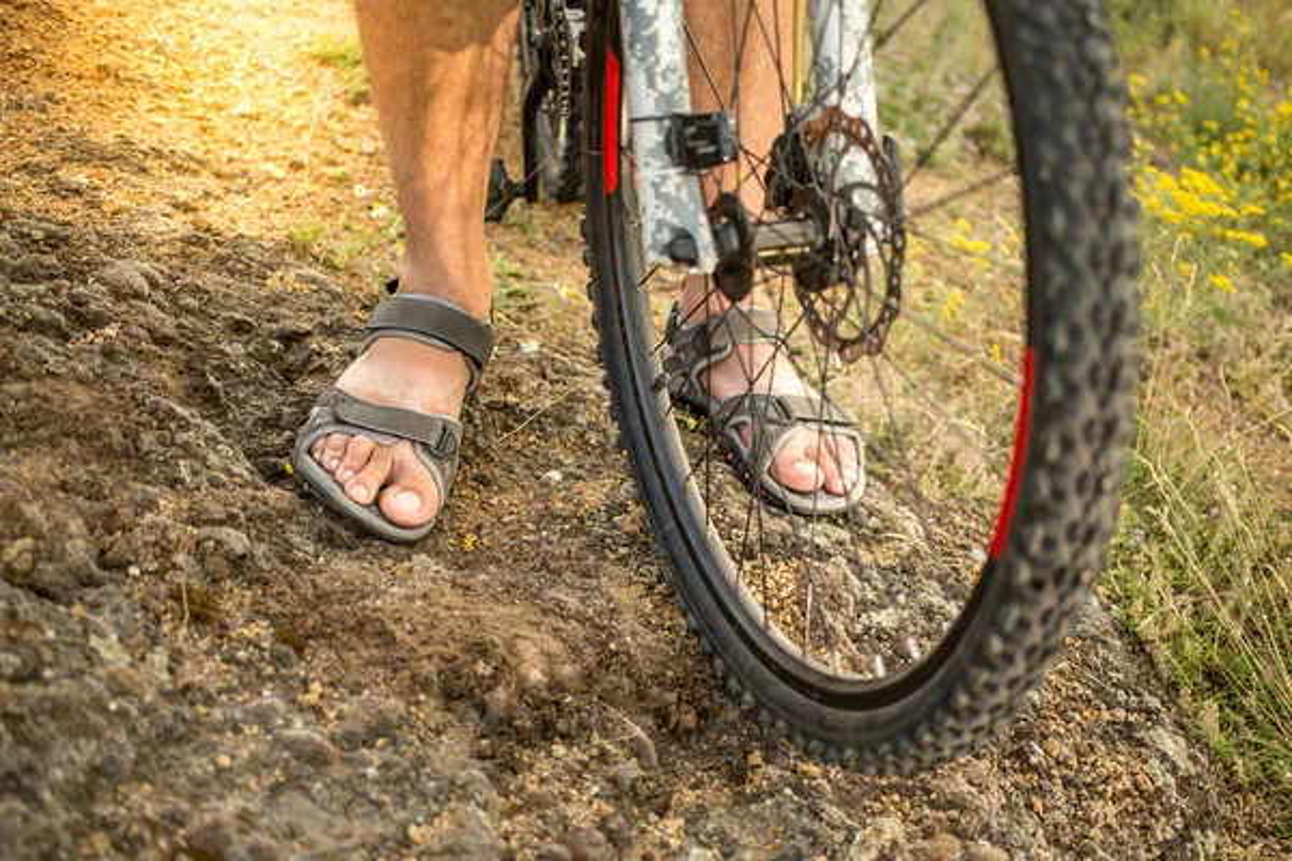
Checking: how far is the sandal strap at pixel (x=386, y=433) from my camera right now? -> 1.46 m.
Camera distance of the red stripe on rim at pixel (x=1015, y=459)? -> 1.11 m.
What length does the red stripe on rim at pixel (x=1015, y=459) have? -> 0.13 m.
